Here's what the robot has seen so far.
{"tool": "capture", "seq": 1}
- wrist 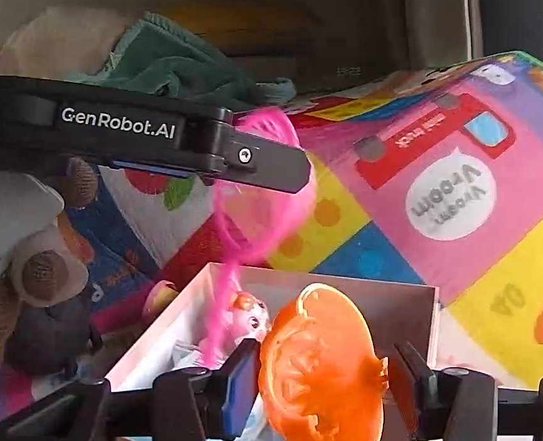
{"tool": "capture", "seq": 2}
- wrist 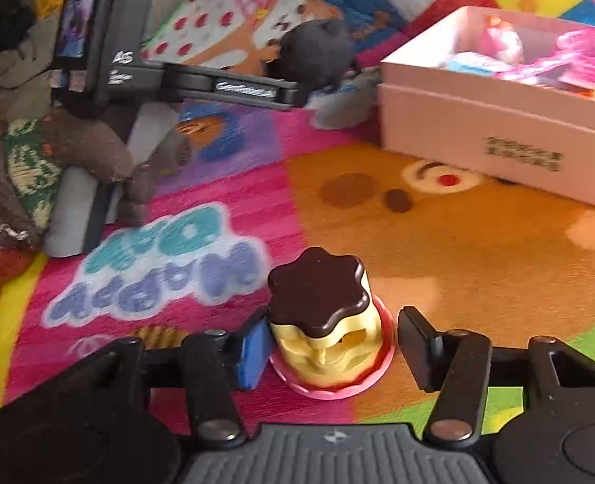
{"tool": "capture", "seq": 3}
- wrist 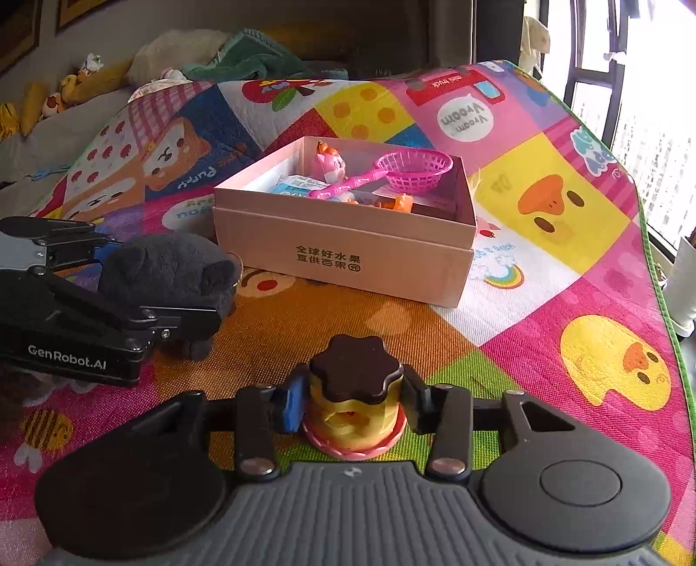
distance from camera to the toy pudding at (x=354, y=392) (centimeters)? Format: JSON {"estimate_cm": 10.8}
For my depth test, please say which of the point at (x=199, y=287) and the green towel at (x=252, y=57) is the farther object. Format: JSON {"estimate": "green towel at (x=252, y=57)"}
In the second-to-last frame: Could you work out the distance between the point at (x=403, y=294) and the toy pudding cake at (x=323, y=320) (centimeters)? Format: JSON {"estimate_cm": 8.3}
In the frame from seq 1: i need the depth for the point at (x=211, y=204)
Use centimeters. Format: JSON {"estimate_cm": 44.2}
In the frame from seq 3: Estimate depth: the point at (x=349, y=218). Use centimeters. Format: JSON {"estimate_cm": 21.3}
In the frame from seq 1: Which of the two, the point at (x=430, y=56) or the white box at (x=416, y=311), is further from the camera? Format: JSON {"estimate": "point at (x=430, y=56)"}
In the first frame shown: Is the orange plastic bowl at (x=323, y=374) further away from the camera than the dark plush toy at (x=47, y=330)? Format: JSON {"estimate": false}
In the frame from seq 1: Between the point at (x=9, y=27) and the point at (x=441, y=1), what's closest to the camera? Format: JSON {"estimate": "point at (x=441, y=1)"}
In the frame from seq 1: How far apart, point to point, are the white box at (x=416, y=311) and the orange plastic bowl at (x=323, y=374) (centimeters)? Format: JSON {"estimate_cm": 24.0}
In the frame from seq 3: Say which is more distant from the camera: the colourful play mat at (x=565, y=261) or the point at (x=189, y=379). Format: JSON {"estimate": "colourful play mat at (x=565, y=261)"}
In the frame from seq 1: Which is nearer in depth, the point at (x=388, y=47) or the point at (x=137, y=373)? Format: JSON {"estimate": "point at (x=137, y=373)"}
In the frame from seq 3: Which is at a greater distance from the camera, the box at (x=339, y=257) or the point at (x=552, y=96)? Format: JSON {"estimate": "point at (x=552, y=96)"}
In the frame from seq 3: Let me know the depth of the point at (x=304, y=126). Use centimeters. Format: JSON {"estimate_cm": 39.9}
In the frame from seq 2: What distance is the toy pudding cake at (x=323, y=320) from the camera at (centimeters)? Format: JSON {"estimate_cm": 11.2}
